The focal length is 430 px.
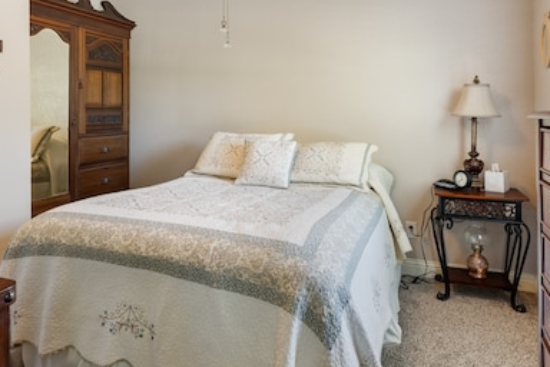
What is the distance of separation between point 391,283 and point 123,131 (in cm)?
269

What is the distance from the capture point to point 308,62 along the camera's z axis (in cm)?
342

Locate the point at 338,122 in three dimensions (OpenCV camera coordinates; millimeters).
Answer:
(492, -488, 3389)

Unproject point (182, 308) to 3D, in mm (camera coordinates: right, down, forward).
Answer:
(-332, 439, 1537)

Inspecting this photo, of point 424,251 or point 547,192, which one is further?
point 424,251

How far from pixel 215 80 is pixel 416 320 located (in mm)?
2440

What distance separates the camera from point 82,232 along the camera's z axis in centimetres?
173

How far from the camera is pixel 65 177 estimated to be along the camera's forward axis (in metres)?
3.29

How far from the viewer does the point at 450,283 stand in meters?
2.91

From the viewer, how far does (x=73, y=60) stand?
3248 millimetres

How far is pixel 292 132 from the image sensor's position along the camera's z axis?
138 inches

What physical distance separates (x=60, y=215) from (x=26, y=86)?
119 centimetres

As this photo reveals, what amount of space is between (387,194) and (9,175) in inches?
93.3

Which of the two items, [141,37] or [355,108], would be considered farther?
[141,37]

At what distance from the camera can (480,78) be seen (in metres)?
3.05

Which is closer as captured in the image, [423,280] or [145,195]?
[145,195]

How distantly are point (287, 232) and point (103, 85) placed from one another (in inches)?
104

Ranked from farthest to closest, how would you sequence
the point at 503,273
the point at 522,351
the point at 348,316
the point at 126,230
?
the point at 503,273
the point at 522,351
the point at 126,230
the point at 348,316

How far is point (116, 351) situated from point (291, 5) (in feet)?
9.32

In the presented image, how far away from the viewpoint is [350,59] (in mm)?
3309

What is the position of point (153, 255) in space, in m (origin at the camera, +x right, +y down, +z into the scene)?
(-0.46, 0.27, 1.60)

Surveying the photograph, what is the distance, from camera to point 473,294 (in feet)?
9.79

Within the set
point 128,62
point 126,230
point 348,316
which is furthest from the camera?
point 128,62
